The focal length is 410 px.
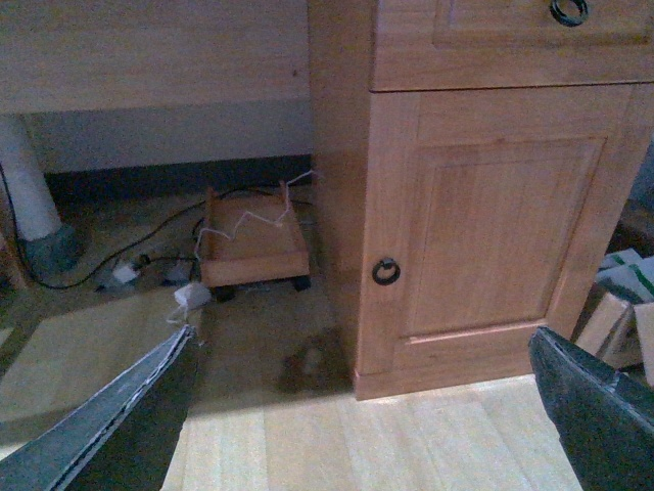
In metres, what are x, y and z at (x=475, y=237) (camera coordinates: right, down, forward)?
(0.213, -0.018, 0.584)

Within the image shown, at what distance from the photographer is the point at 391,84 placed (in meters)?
0.448

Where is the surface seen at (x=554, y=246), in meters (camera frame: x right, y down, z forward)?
(0.345, -0.007, 0.615)

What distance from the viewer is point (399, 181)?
514 millimetres

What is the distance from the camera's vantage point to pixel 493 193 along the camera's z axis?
1.803 feet

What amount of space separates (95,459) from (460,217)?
54.9 cm

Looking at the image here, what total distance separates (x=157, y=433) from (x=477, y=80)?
48.7 centimetres

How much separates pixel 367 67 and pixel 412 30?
0.059m

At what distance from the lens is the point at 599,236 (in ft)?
2.029

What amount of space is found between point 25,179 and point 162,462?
3.855 ft

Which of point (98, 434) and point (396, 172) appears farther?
point (396, 172)

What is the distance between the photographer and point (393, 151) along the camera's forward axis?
0.491m

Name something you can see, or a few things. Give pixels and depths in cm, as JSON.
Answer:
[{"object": "cupboard door", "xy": [491, 235], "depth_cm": 58.6}]

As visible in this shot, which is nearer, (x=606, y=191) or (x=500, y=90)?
(x=500, y=90)

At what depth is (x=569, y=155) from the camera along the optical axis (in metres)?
0.537

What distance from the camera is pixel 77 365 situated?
0.818 meters

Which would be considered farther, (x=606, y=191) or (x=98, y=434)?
(x=606, y=191)

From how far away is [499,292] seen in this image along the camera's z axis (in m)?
0.635
